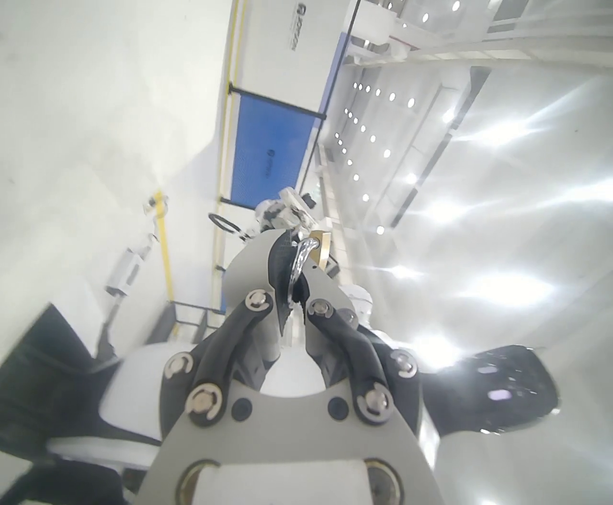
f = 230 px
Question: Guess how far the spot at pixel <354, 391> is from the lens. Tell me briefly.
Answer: The camera is separated from the spot at pixel <354, 391> by 6.3 cm.

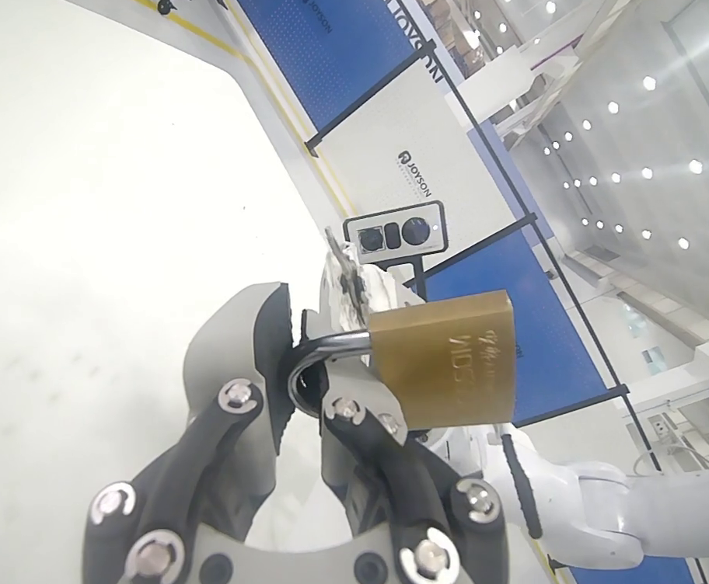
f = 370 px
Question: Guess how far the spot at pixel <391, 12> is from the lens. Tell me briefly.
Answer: The camera is separated from the spot at pixel <391, 12> by 258.9 cm.

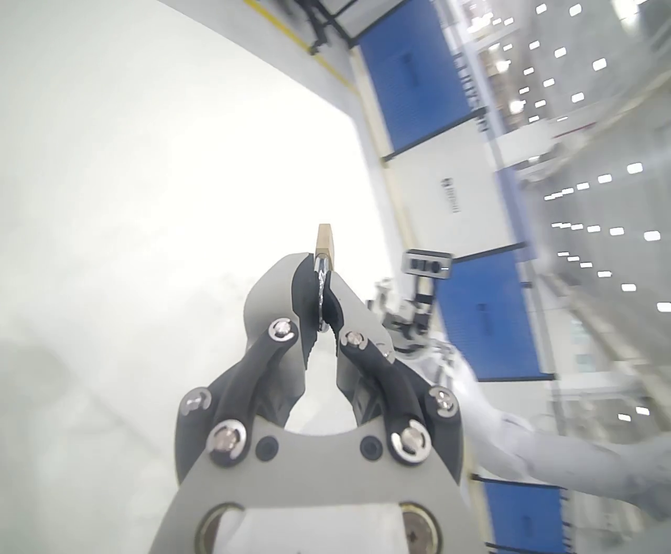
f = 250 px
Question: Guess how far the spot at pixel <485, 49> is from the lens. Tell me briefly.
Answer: The camera is separated from the spot at pixel <485, 49> by 323.7 cm.

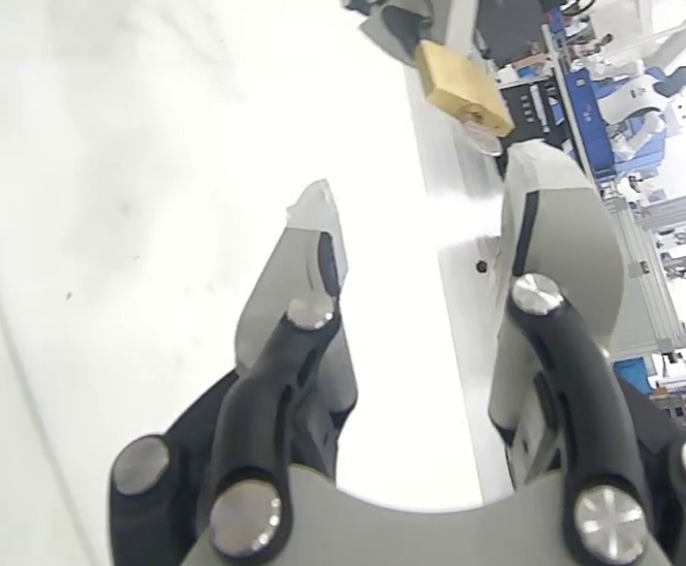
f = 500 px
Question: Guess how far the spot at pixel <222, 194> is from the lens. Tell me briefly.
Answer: The camera is separated from the spot at pixel <222, 194> by 36.5 cm.

